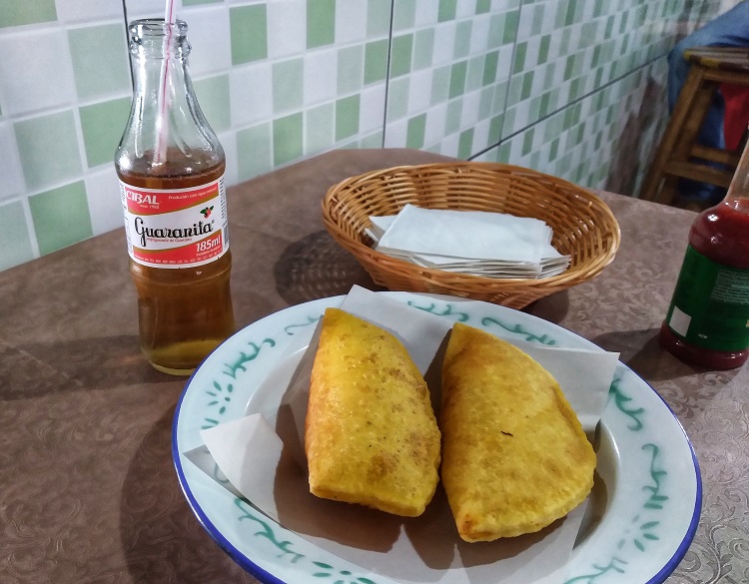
Input: What is the depth value of the white napkin at <468, 243> in mm?
Output: 618
Input: Where along the depth axis is the glass soda bottle at <175, 205>, counting from the camera in mm?
Output: 471
Input: Edge to edge, how wide is the glass soda bottle at <175, 205> in mm?
Output: 48
